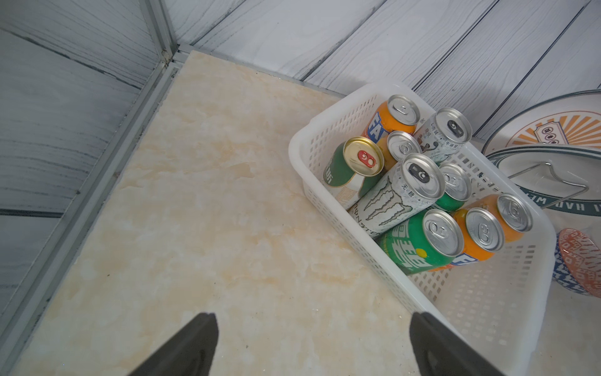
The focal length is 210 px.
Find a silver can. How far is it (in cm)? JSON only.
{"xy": [410, 187], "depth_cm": 22.1}
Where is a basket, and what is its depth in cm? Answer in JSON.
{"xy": [487, 298], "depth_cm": 27.9}
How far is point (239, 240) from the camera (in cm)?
29.4
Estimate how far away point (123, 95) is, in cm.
34.6
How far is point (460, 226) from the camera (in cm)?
24.5
